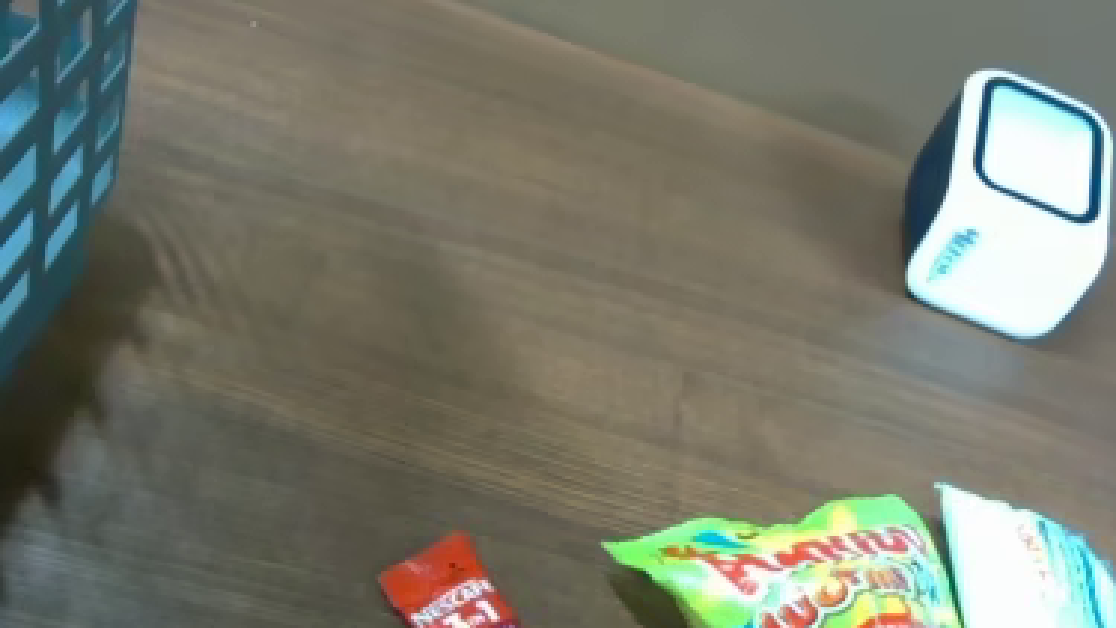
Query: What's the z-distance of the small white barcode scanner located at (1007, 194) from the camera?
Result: approximately 48.9 centimetres
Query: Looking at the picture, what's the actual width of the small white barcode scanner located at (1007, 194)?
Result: approximately 10.8 centimetres
